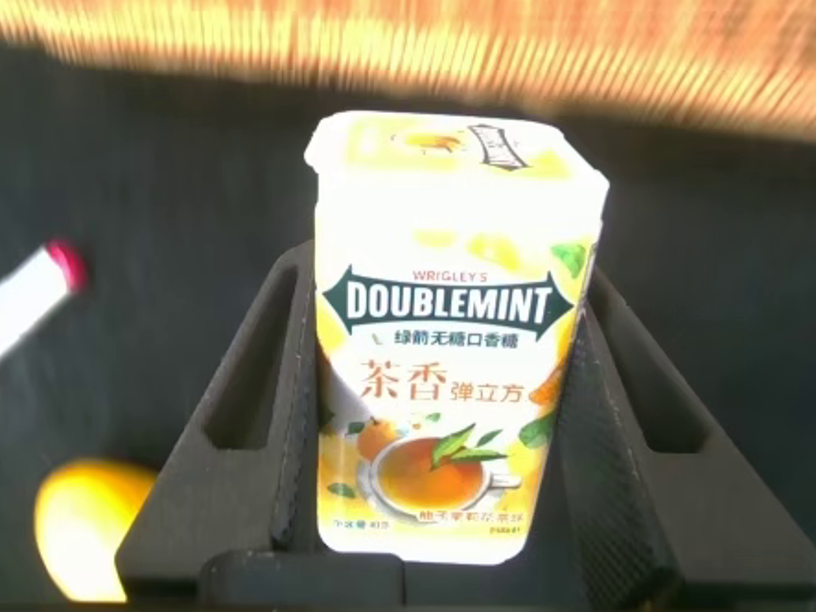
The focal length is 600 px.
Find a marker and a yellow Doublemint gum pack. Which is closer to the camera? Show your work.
Marker: pixel (45, 282), depth ≈ 25.3 cm
Yellow Doublemint gum pack: pixel (461, 198), depth ≈ 7.9 cm
Comparison: 7.9 < 25.3
Closer to the camera: yellow Doublemint gum pack
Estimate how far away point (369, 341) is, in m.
0.09
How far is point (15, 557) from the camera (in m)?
0.30
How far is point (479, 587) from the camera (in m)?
0.27
